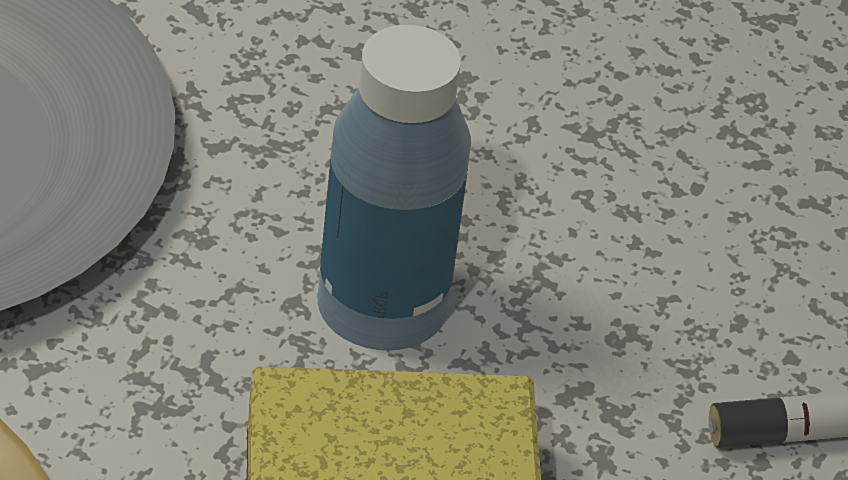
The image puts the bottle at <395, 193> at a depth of 100.4 centimetres.
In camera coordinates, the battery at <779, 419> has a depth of 103.1 centimetres.
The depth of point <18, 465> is 98.2 centimetres.
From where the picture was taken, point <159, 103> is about 110.3 centimetres away.
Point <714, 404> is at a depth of 103.4 centimetres.
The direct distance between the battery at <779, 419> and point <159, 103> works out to 23.7 centimetres.
